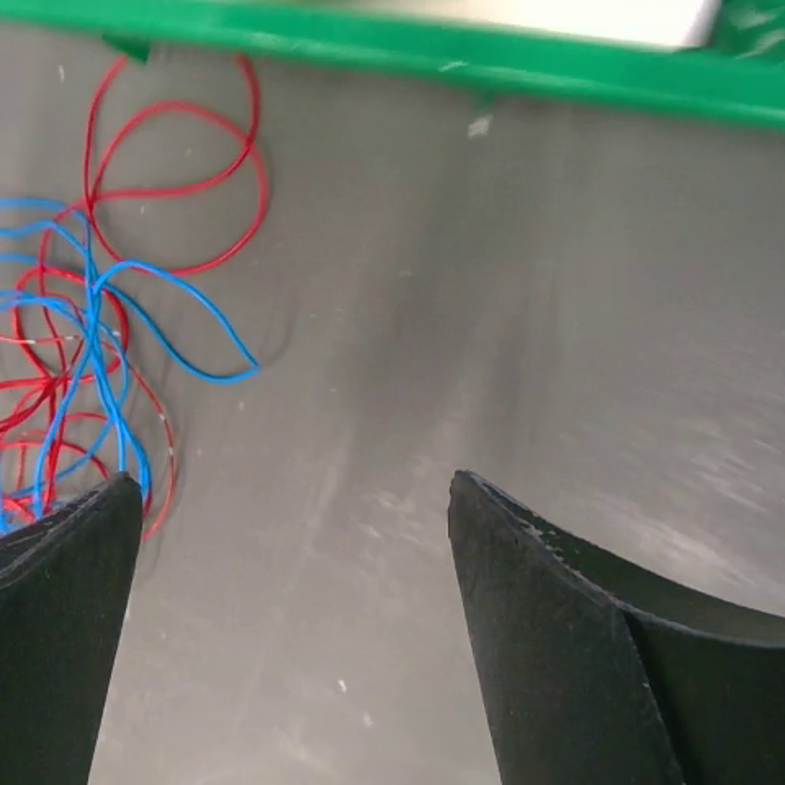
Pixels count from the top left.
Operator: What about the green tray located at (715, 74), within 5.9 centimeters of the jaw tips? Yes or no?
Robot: no
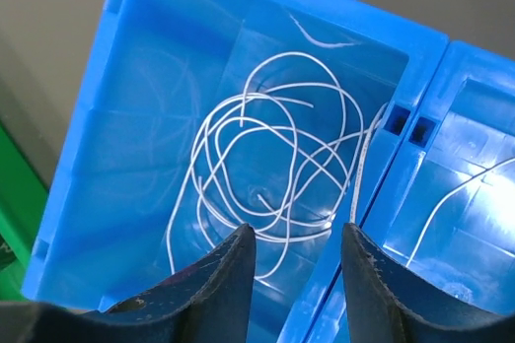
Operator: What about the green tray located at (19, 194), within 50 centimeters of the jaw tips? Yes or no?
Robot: yes
